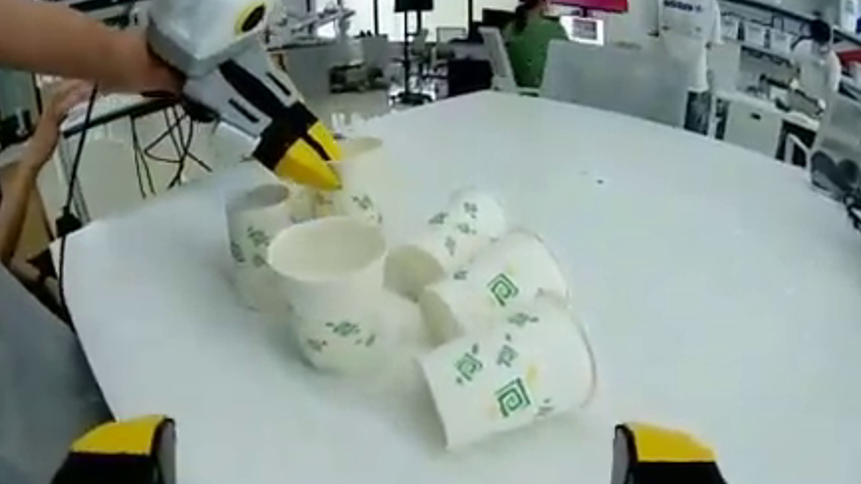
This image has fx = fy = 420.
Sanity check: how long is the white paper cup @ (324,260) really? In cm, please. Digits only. 9.8
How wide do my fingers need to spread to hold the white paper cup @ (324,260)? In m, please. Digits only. 0.058
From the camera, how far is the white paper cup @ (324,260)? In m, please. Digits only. 0.258
